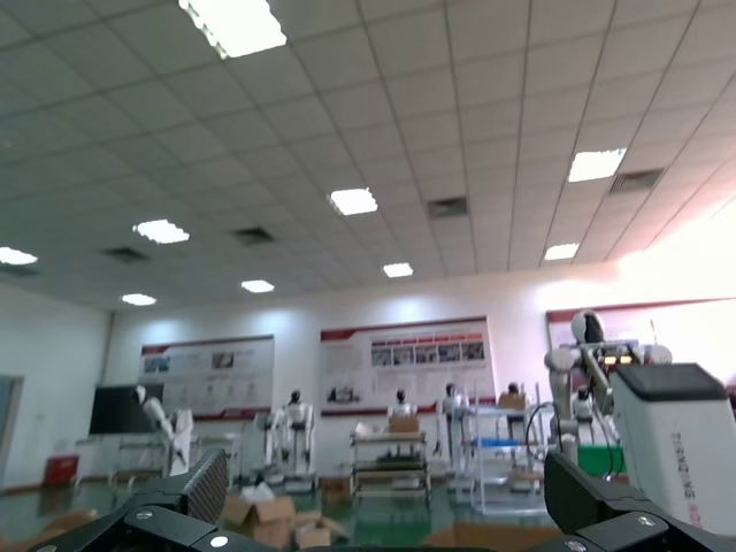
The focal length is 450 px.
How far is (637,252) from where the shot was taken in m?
3.621

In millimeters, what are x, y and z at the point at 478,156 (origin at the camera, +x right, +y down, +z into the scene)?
(588, -660, 2441)

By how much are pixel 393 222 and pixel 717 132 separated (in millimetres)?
1844

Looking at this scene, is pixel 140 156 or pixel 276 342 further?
pixel 276 342

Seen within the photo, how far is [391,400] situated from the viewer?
3.699 m

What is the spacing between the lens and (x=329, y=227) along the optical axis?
3123 mm

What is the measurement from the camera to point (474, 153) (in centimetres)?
242.0

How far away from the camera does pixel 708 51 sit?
182.5 cm

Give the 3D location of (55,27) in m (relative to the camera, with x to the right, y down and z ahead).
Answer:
(-1.184, -0.947, 1.677)

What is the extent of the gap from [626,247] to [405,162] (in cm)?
207.3

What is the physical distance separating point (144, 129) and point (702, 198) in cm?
331.1

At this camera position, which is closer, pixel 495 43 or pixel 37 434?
pixel 495 43

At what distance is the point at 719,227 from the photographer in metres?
3.232

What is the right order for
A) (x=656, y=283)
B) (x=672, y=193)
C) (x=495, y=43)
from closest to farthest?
1. (x=495, y=43)
2. (x=672, y=193)
3. (x=656, y=283)

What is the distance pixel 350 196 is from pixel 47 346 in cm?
331.1

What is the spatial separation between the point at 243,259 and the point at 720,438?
10.319ft

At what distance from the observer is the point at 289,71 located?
1897 millimetres

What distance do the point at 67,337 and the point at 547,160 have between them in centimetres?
445.6

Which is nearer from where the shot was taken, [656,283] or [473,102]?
[473,102]

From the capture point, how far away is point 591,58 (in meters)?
1.851

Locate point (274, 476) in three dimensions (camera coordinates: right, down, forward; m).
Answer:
(-0.695, 1.433, 3.243)

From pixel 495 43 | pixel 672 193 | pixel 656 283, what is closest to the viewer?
pixel 495 43

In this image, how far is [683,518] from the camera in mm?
963
